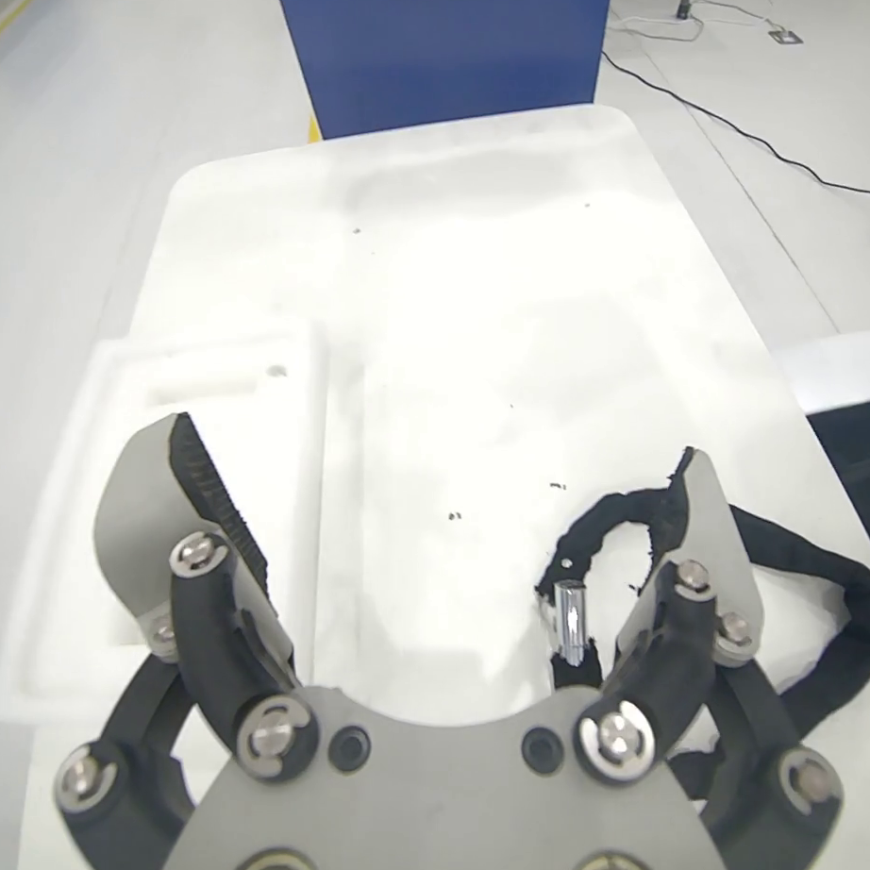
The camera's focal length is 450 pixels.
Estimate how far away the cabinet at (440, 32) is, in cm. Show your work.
True size ≈ 40.2 cm
Edge pixels: (290, 32), (604, 32)
Size in pixels = 604 − 290 = 314 px
Distance = focal length × true size / size in pixels = 450 × 40.2 / 314 = 57.6 cm
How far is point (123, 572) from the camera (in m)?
0.08
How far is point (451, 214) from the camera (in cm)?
50.0
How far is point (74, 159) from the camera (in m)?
1.72
